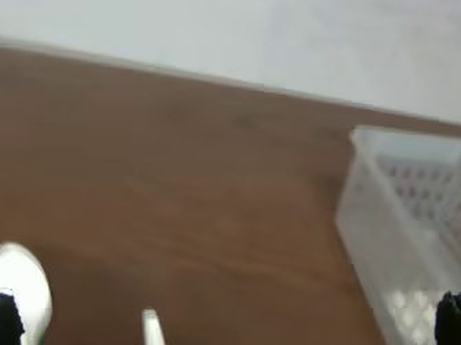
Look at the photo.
Which way, left or right, should you tell someone standing behind the camera and facing the same way to turn so the white spoon located at column 15, row 277 is straight ahead?
Answer: left
Hit the white spoon located at column 15, row 277 sideways toward the farthest side edge of the frame. Which way is that, left or right?
Answer: right
